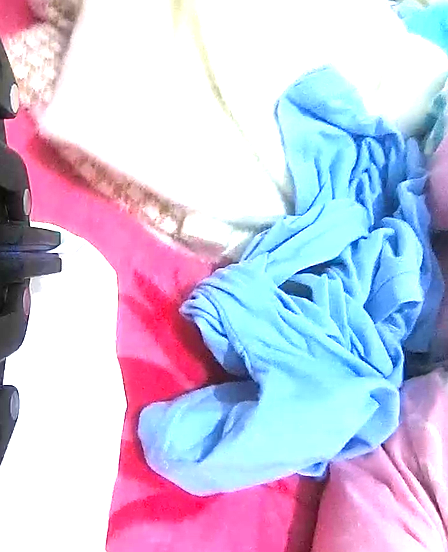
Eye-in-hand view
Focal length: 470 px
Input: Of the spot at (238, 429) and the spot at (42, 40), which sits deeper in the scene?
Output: spot at (42, 40)
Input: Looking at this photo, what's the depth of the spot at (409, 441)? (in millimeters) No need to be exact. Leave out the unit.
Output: 219
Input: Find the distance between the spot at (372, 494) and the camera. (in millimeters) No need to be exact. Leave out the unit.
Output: 214
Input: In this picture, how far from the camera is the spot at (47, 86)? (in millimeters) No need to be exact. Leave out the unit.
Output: 215
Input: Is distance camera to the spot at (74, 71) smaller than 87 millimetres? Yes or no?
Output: No.
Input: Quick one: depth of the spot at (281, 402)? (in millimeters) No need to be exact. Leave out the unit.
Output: 200
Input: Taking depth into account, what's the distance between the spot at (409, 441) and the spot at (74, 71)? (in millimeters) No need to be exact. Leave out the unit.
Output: 247
